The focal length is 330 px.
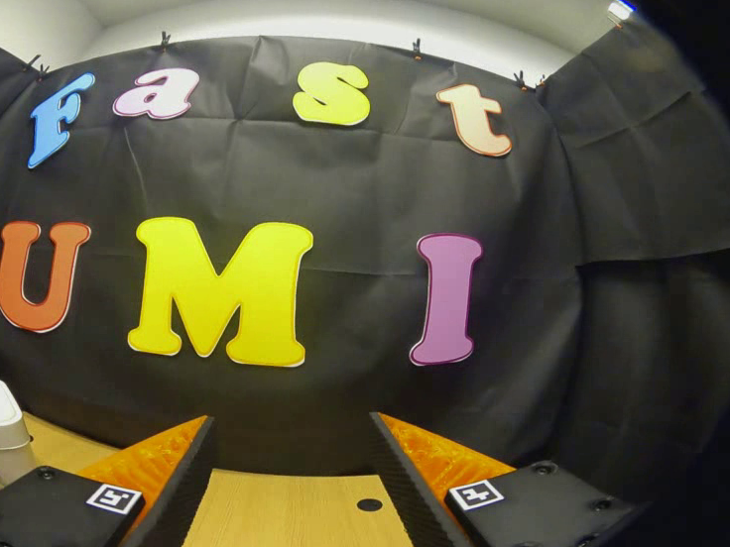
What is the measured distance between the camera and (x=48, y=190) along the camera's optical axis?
18.47 inches

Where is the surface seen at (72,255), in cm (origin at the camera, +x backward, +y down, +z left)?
(-47.6, -5.2, 62.9)

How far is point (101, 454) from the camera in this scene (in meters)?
0.440

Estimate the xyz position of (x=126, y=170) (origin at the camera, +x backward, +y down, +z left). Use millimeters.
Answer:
(-526, -272, 513)

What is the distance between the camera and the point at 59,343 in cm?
44.0

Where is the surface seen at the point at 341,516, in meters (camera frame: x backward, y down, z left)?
(-0.476, 0.569, 0.006)

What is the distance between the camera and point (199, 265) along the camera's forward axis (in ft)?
1.825

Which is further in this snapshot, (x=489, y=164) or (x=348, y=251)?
(x=489, y=164)

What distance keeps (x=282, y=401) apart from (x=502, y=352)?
1.693 ft

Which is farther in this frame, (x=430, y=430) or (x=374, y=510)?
(x=430, y=430)

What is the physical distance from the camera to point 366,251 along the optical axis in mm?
638

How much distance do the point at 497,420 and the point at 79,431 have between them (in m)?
1.064

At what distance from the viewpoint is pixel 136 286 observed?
51.9 cm

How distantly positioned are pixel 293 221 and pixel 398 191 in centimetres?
24.3

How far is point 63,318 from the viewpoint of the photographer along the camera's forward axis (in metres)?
0.454

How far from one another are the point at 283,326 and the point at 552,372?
28.33 inches

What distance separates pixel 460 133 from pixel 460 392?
732 millimetres

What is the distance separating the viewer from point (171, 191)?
556 mm

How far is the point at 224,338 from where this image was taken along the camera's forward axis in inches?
21.90

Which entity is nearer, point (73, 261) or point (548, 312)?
point (73, 261)

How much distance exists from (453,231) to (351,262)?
0.818ft
